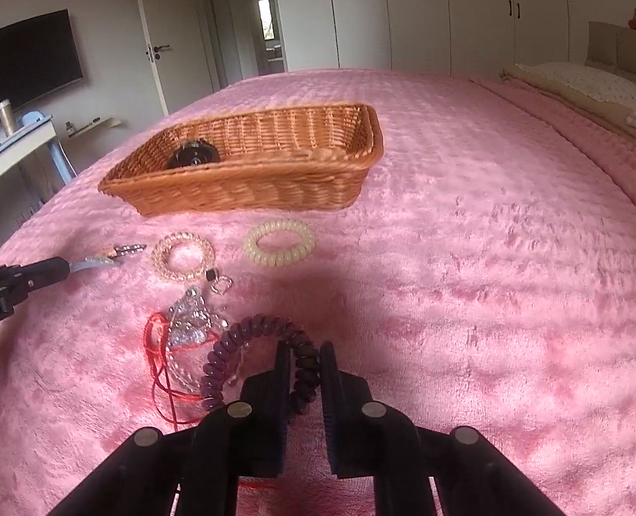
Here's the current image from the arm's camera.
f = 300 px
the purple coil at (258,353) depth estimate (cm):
16.0
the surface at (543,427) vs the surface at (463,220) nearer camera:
surface at (543,427)
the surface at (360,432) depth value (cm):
7.2
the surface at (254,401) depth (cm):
8.0
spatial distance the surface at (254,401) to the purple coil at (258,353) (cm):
8.1
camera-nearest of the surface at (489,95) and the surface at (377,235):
surface at (377,235)
